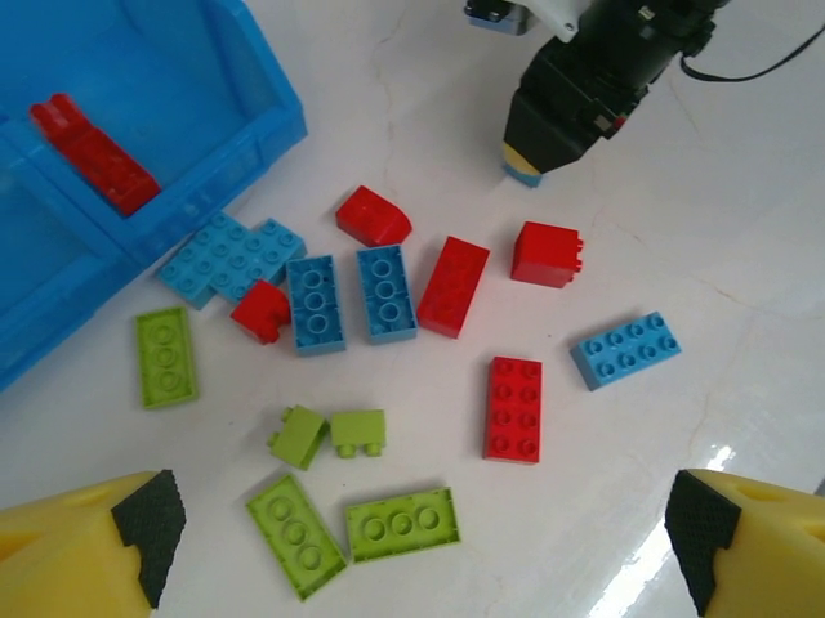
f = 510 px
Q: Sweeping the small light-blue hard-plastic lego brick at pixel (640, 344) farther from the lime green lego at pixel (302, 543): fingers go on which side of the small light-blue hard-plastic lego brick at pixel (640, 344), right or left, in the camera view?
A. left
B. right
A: A.
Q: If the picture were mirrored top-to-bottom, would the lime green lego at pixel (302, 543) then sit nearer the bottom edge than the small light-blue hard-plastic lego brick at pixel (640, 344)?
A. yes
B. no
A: B.
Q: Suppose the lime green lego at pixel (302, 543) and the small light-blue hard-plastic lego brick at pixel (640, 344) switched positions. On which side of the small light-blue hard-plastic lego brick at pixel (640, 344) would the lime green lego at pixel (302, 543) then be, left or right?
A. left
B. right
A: B.
